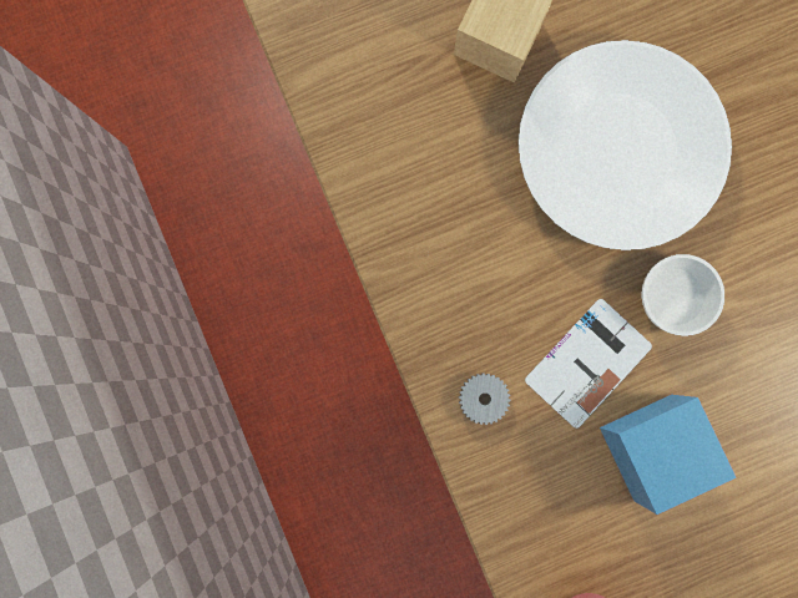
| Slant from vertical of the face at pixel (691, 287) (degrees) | 90° |
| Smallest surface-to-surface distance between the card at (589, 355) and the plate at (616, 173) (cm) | 4.2 centimeters |
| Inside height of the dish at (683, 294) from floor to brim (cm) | 2.0 centimeters |
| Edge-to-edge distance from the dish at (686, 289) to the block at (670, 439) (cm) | 4.4 centimeters |
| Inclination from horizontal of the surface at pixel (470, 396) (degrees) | 0° |
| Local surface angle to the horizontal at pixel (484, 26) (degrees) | 0° |
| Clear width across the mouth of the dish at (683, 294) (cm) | 5.5 centimeters |
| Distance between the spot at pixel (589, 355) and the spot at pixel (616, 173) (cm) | 14.0 centimeters |
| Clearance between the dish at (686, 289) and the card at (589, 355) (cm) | 1.5 centimeters |
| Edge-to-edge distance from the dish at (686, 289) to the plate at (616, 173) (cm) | 1.1 centimeters |
